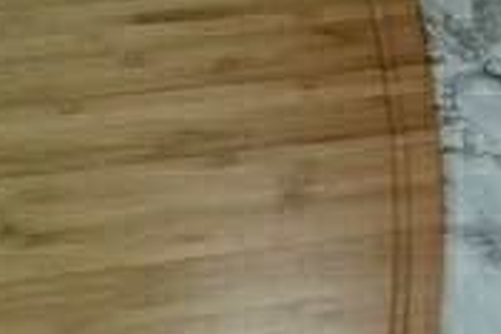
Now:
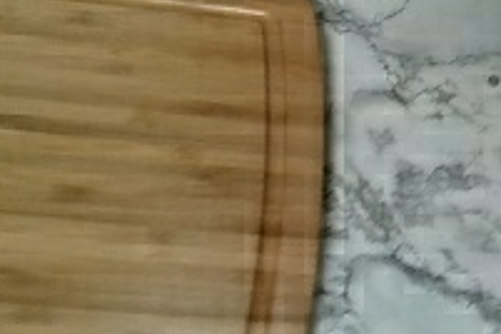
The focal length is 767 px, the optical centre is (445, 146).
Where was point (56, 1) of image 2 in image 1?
out of view
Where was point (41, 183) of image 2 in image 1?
[200, 60]
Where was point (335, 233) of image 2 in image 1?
[435, 60]
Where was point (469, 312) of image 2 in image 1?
out of view
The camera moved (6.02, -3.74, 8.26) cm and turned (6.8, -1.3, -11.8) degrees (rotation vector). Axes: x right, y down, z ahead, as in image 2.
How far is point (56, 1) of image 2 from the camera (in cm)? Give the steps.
Same point in image 1: out of view, so can't triangulate
Depth ≈ 35.2 cm
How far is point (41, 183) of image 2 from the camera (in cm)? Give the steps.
Same point in image 1: (200, 60)
Lens distortion: small
With the camera's turn undone = (200, 60) rotated by (-6.8, 1.3, 11.8) degrees = (234, 105)
Shift in x = 234 - 41 = 193 px
Pixels from centre = 234 - 445 = -211 px
Depth = (focal length * move right - pixels from centre * move ahead) / shift = (767 * 6.02 - (-211) * 8.26) / 193 = (4617.34 - (-1742.86)) / 193 = 6360.2 / 193 = 33.0 cm
